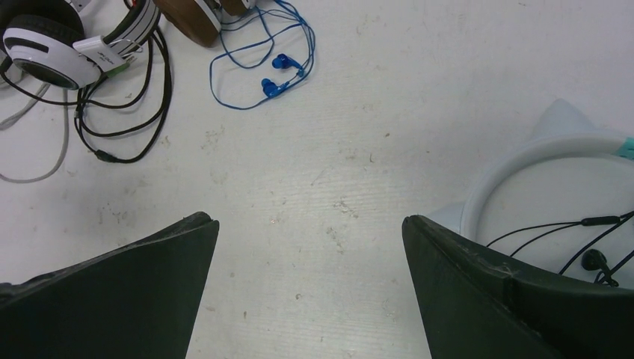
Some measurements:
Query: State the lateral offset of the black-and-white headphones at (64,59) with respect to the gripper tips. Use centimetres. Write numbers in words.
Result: twenty-nine centimetres left
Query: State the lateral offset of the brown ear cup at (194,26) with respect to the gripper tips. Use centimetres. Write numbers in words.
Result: thirteen centimetres left
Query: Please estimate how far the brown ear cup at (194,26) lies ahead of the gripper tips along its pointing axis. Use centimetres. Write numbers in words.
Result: twenty-eight centimetres
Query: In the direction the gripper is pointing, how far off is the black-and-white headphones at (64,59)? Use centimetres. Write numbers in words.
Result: twenty-seven centimetres
